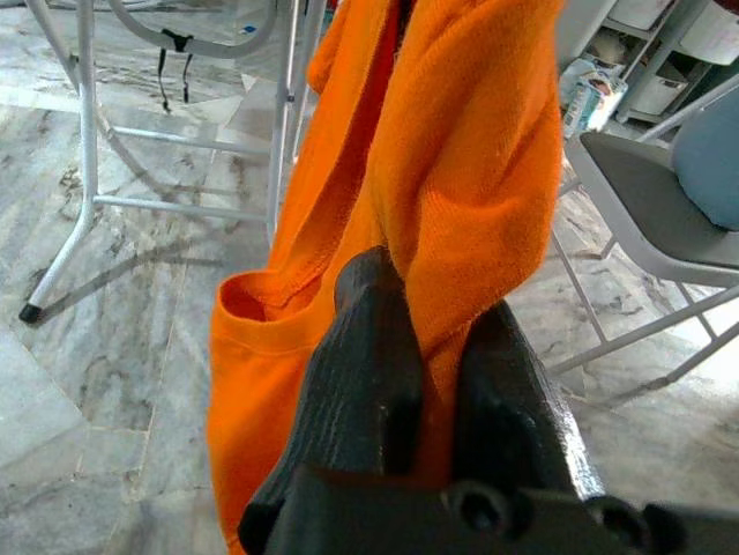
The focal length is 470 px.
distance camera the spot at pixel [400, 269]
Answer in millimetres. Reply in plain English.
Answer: Measured from the camera, the spot at pixel [400, 269] is 68 mm away.
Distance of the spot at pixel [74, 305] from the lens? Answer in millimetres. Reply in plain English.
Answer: The camera depth at the spot at pixel [74, 305] is 896 mm.
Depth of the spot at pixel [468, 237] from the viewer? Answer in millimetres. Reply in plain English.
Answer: The depth of the spot at pixel [468, 237] is 61 mm.
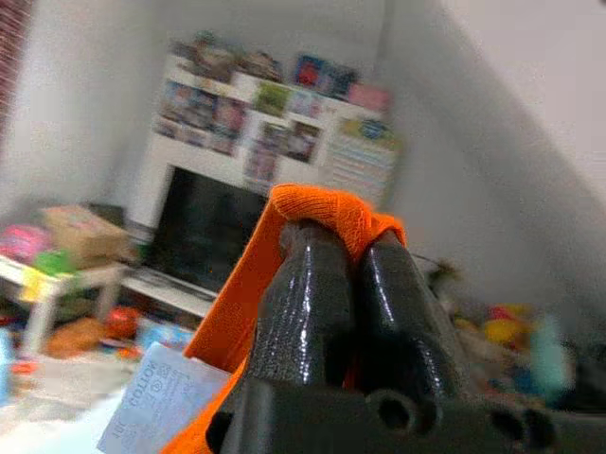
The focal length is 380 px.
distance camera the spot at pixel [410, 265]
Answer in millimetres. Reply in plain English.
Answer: Measured from the camera, the spot at pixel [410, 265] is 76 mm away.
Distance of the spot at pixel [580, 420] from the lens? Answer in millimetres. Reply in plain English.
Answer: The camera depth at the spot at pixel [580, 420] is 68 mm.
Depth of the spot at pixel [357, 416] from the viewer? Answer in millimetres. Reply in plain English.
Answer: The depth of the spot at pixel [357, 416] is 63 mm.
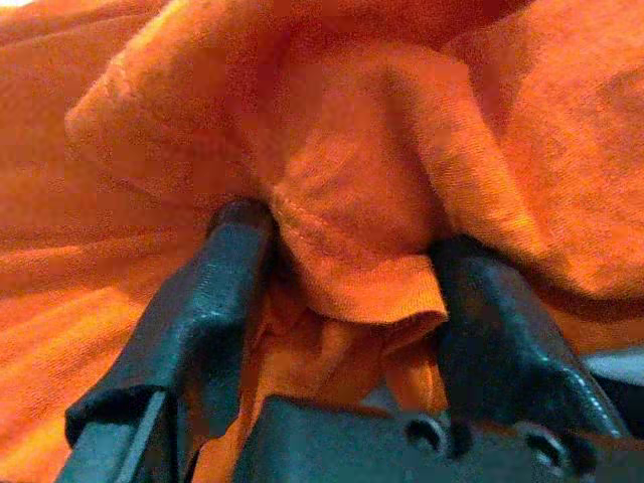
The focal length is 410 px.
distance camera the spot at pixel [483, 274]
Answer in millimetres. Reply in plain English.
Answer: Measured from the camera, the spot at pixel [483, 274] is 71 mm away.
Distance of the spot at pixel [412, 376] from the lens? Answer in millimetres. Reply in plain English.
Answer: The camera depth at the spot at pixel [412, 376] is 86 mm.
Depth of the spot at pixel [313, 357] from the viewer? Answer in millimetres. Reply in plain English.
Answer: The depth of the spot at pixel [313, 357] is 90 mm.
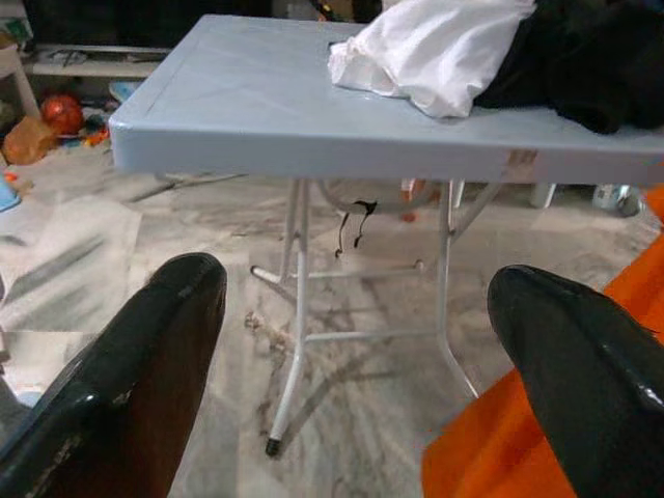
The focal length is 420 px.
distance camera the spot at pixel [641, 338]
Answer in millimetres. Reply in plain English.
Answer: Measured from the camera, the spot at pixel [641, 338] is 66 mm away.
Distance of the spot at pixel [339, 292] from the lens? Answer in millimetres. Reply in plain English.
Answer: The camera depth at the spot at pixel [339, 292] is 1297 mm.
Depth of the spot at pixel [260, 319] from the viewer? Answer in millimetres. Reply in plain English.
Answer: The depth of the spot at pixel [260, 319] is 1194 mm.
